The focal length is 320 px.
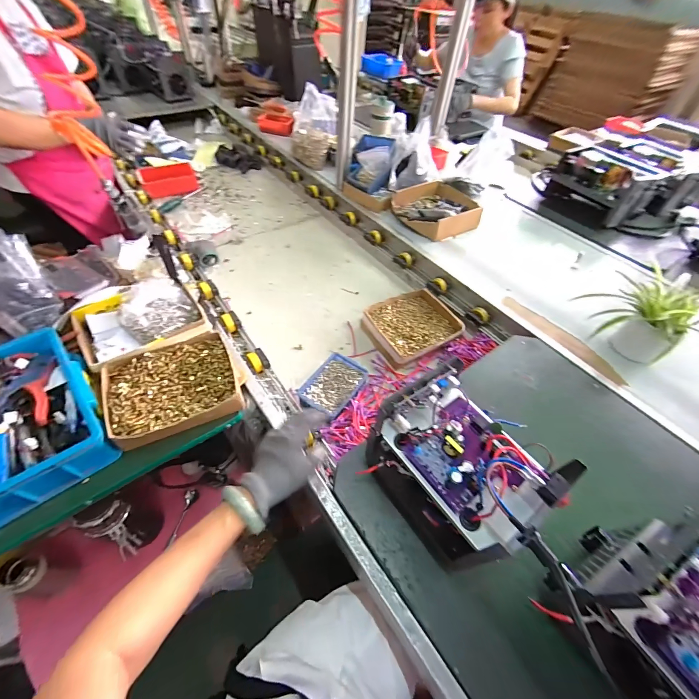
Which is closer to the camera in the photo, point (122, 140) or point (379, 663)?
point (379, 663)

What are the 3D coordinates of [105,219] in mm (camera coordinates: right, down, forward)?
(-814, -434, 1073)

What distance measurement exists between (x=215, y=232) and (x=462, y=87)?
147.3 cm

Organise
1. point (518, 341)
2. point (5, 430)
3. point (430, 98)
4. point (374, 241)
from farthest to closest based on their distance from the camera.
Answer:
point (430, 98) → point (374, 241) → point (518, 341) → point (5, 430)

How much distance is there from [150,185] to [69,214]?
0.30 m

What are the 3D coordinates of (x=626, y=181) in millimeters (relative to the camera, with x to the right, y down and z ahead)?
(886, -537, 1028)

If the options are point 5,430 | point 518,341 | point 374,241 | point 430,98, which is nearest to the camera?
point 5,430

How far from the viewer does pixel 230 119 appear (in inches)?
65.23

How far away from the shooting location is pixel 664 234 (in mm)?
1120

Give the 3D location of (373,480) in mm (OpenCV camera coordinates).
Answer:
(40, 220, 538)

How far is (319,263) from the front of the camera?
104.9 centimetres

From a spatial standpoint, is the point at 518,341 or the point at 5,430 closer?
the point at 5,430

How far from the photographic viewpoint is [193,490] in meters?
0.86

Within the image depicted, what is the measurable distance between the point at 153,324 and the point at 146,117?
1491mm

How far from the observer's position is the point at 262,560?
1.06 meters

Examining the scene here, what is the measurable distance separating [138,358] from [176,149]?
126.4 centimetres

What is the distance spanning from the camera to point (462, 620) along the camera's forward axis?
44.0 centimetres

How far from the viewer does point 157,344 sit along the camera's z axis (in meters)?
0.63

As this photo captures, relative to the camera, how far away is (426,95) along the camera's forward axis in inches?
59.81

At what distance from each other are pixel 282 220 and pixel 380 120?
66.9 centimetres

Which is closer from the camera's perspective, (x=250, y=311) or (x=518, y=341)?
(x=518, y=341)

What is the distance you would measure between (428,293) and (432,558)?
63.4 centimetres

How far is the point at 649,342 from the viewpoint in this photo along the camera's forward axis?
68.2 centimetres
